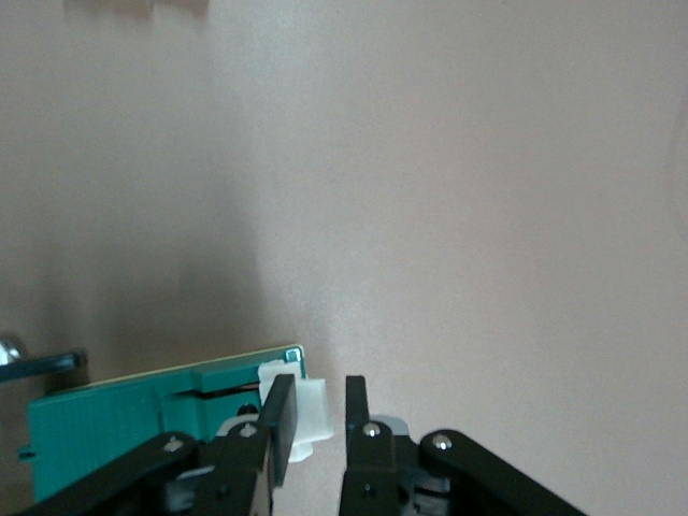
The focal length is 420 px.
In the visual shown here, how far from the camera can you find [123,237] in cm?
21.8

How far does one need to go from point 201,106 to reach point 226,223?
0.226ft

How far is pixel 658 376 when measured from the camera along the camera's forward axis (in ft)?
0.894

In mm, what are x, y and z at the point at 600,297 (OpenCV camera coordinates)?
(167, 25, 272)

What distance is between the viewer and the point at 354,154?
25.0 cm

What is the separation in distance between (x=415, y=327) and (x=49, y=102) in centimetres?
23.5

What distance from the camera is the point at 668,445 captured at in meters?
0.267

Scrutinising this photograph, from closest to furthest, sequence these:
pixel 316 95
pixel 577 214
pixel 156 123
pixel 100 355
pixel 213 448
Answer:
pixel 213 448, pixel 100 355, pixel 156 123, pixel 316 95, pixel 577 214

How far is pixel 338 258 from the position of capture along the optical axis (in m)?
0.240

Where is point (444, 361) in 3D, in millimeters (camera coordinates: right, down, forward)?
(57, 60, 244)

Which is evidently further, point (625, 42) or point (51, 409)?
point (625, 42)

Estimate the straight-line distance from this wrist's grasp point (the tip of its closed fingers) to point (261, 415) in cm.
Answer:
4.5

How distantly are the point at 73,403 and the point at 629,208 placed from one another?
0.346 metres

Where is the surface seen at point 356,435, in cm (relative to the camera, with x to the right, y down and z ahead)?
(0.2, 4.7, 11.0)

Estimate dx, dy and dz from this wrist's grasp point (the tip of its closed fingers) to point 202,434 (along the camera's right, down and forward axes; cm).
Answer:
(-5.1, 1.6, 1.4)

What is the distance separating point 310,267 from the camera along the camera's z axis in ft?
0.774

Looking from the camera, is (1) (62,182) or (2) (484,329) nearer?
(1) (62,182)

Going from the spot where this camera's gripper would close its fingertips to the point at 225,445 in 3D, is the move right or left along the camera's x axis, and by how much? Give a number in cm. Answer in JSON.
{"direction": "left", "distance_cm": 2.2}

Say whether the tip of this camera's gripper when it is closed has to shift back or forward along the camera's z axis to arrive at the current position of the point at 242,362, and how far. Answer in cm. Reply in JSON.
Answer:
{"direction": "forward", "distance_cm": 2.6}

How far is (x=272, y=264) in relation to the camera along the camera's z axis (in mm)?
232

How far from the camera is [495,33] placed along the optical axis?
0.929ft

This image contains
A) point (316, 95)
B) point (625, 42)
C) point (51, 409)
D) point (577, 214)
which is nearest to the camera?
point (51, 409)

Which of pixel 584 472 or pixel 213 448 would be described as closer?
pixel 213 448

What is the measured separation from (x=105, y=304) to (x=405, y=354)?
16.3cm

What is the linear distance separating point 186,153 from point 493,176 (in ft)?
0.617

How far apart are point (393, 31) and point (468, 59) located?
0.053 m

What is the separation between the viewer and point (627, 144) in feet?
0.962
